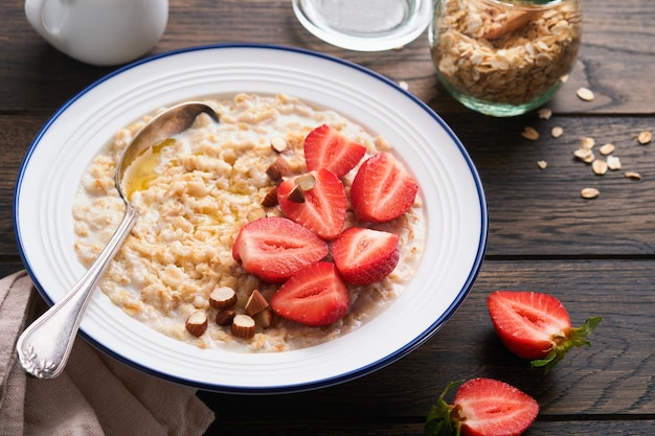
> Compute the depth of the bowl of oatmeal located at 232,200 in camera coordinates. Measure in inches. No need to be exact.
26 in
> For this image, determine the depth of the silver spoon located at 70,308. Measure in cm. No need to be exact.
59 cm
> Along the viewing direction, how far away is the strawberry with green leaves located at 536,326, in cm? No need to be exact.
64 cm
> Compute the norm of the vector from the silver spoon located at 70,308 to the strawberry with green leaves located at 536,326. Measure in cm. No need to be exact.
23 cm
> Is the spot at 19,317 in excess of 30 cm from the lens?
Yes
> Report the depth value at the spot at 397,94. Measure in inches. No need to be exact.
28 in
